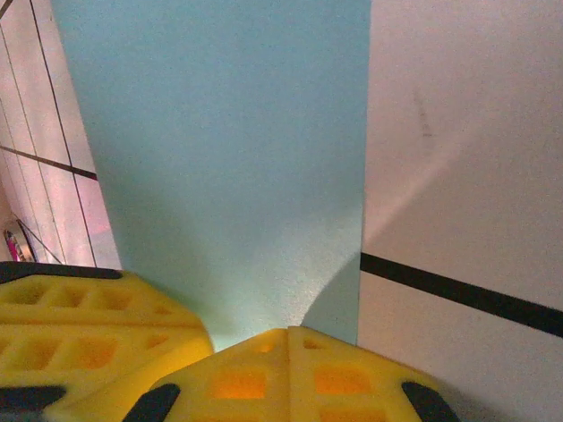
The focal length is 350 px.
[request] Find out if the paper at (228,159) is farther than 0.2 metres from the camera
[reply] no
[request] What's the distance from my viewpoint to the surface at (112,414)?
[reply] around 0.076 metres
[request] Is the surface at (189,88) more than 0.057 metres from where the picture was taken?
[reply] yes
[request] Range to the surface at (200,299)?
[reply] around 0.127 metres
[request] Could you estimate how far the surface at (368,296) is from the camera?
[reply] around 0.071 metres
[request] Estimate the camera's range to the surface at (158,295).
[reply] around 0.108 metres
